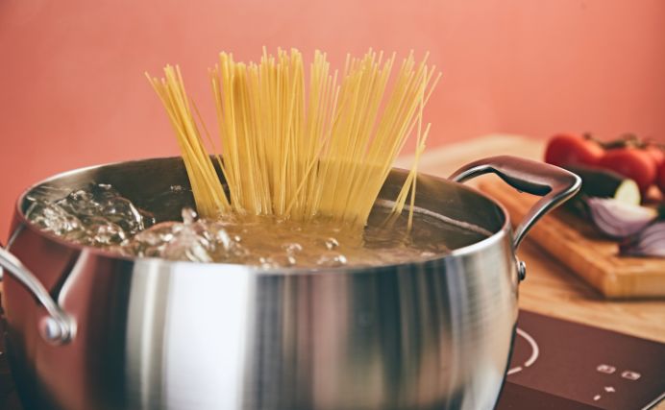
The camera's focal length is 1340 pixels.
Work out how far the pot handle at column 527, row 182 is from the camera's viewpoint. [cm] Return JSON.
=> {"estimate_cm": 70.7}
Work out how far pixel column 577, row 313 is from the camera's viewpoint. [cm] Return JSON.
=> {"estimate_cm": 96.1}
Work out how far the dry spaghetti bundle is from the camera's viewpoint. [cm] Return JSON.
=> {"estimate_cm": 71.3}
Work out how far the red tomato at column 573, row 151 is from the camera's viewpoint. [cm] Return JSON.
=> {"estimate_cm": 155.1}
Work out how far the sliced onion at column 619, row 216 is from the camera's viewpoint. [cm] Return JSON.
=> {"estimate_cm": 110.9}
Work out how far pixel column 361, row 300 is from the camera's viewpoint. [cm] Return JSON.
=> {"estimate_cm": 56.4}
Depth of pixel column 124, row 95 from the viewer, in cm? Return JSON.
=> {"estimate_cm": 110.2}
